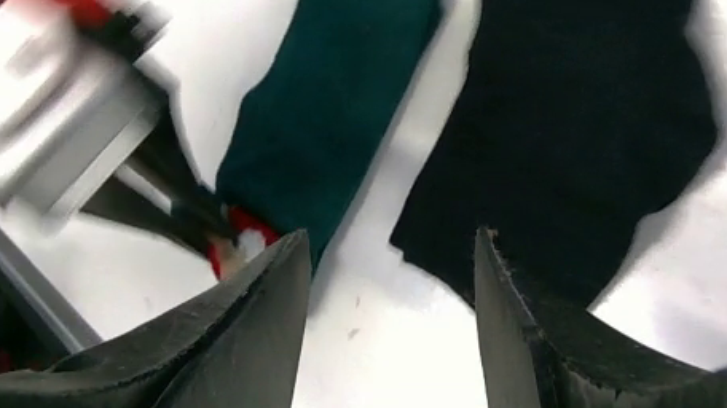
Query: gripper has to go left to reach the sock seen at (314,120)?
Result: yes
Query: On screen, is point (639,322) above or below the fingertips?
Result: below
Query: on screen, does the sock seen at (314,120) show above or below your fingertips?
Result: above
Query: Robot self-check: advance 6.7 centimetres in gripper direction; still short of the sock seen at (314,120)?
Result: yes
